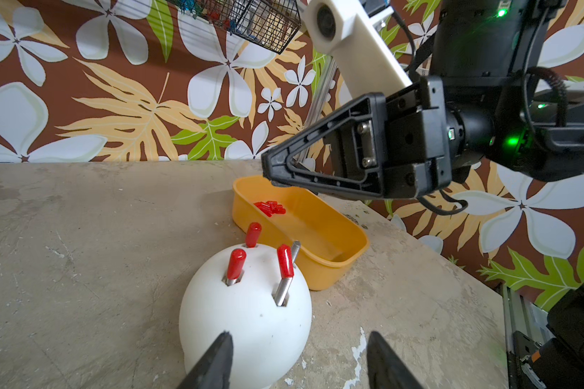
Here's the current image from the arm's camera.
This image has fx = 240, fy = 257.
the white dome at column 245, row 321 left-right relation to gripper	left
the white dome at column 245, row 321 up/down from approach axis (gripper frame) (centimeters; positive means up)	-5.7
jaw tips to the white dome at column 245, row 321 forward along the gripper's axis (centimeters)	5.8
